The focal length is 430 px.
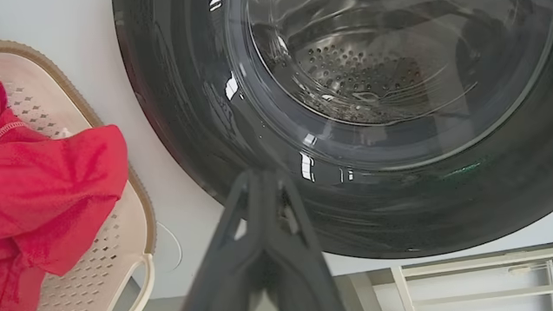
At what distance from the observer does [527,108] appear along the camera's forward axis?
0.370m

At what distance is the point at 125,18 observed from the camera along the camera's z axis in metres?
0.368

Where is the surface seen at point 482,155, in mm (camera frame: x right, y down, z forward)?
(192, 0, 402)

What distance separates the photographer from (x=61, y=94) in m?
0.439

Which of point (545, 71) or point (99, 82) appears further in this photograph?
point (99, 82)

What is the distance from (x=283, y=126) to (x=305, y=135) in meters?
0.025

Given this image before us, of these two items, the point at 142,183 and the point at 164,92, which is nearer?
the point at 164,92

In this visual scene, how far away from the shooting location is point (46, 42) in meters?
0.435

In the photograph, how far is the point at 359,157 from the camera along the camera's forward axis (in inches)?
17.64

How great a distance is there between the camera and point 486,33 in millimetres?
359

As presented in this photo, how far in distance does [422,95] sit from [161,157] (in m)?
0.292

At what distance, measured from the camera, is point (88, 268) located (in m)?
0.498

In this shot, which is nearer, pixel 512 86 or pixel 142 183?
pixel 512 86

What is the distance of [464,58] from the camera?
379mm

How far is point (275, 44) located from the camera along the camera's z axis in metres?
0.412

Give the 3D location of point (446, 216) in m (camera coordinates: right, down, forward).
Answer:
(0.166, 0.059, 0.430)

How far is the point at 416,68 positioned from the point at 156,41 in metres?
0.243

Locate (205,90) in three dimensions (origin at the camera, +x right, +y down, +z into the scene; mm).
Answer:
(-69, -62, 407)

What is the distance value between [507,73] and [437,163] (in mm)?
105

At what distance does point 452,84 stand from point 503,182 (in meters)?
0.102

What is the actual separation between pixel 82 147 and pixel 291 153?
20.3cm
